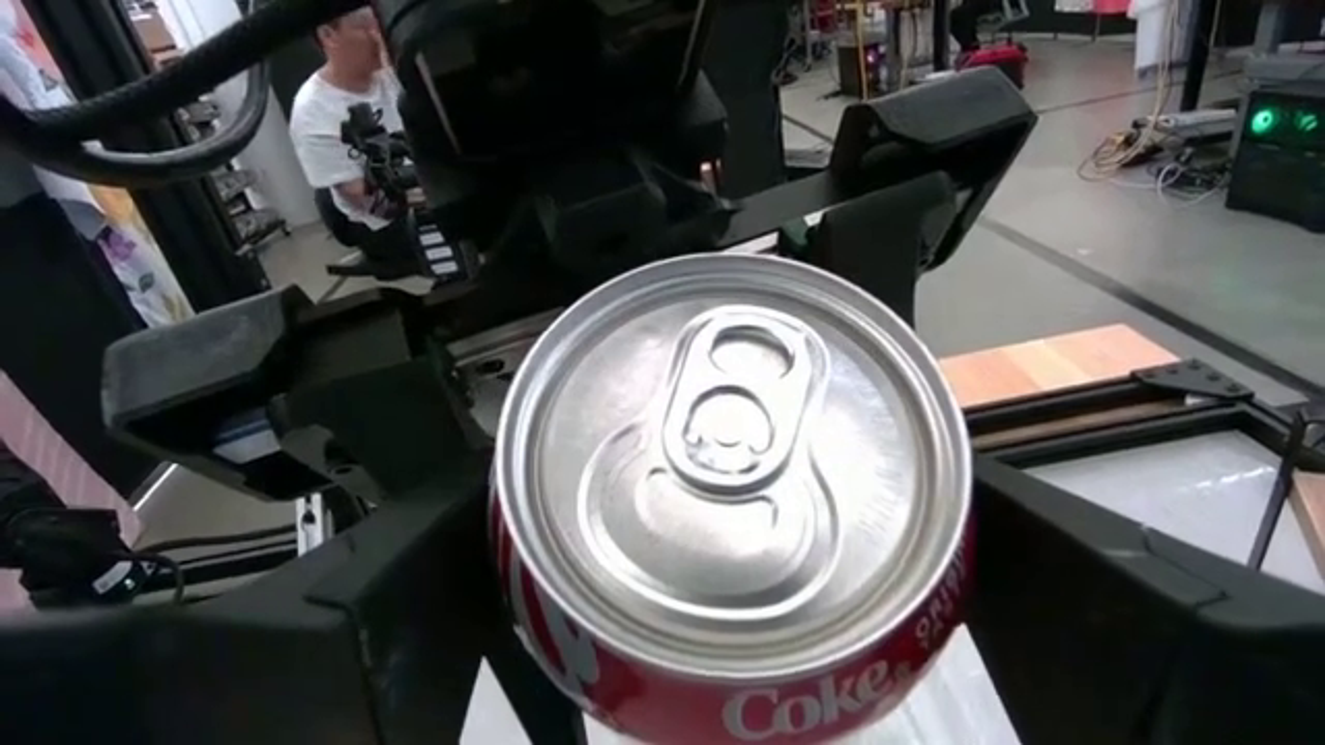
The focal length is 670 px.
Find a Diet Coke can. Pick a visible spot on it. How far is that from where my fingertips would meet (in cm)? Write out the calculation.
Where the fingertips would meet: at (731, 489), depth ≈ 10.9 cm
Diet Coke can: at (733, 462), depth ≈ 8.1 cm
Forward = object depth - fingertip depth = 8.1 - 10.9 = -2.8 cm
Right of the fingertips ≈ -0.2 cm
Down from the fingertips ≈ -0.8 cm
Total distance = √(forward² + right² + down²) = √((-2.8)² + (-0.2)² + (-0.8)²) = 2.9 cm
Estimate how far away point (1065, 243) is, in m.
3.10
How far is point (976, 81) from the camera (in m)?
0.14
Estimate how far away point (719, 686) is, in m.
0.07
